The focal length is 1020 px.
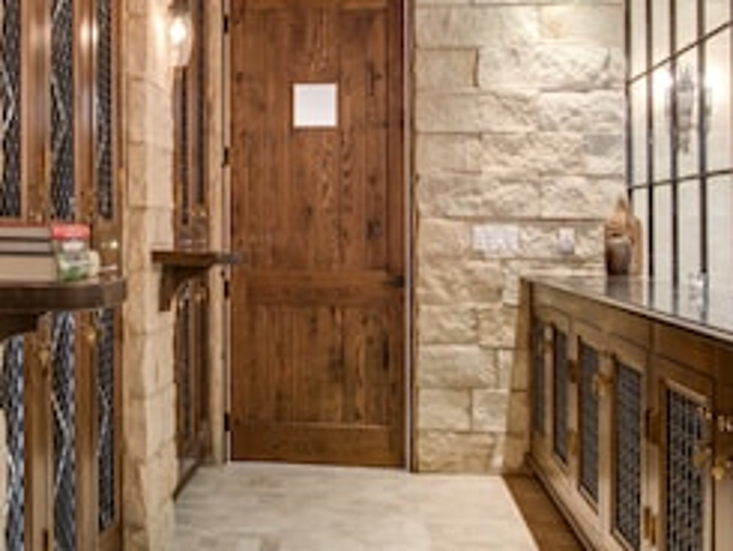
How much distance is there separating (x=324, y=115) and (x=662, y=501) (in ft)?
9.38

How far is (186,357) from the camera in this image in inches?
186

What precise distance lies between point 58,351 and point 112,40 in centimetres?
111

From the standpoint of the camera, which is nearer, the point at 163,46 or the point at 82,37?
the point at 82,37

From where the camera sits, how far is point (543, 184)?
513cm

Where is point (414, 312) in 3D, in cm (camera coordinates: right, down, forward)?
(22, 18, 512)

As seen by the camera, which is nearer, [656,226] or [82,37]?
[82,37]

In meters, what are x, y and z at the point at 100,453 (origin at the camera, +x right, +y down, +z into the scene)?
(-0.85, 0.56, 3.18)

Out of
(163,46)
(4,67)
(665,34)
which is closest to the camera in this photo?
(4,67)

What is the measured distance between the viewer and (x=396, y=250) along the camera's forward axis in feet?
17.0

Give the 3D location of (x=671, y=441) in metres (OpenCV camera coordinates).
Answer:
(0.79, 0.43, 2.84)

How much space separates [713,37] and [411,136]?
5.12 feet

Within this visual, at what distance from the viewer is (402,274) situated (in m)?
5.17

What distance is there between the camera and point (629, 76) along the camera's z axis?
509cm

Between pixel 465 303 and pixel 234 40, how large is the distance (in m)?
1.77

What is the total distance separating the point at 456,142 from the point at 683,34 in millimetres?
1180

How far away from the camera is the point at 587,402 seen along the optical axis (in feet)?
12.8

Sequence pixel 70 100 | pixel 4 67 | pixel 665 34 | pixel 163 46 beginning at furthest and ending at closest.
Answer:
pixel 665 34, pixel 163 46, pixel 70 100, pixel 4 67

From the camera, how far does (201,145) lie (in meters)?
4.92

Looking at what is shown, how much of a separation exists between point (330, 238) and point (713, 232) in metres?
1.89

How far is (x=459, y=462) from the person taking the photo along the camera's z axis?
5133mm

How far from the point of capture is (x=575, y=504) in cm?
403
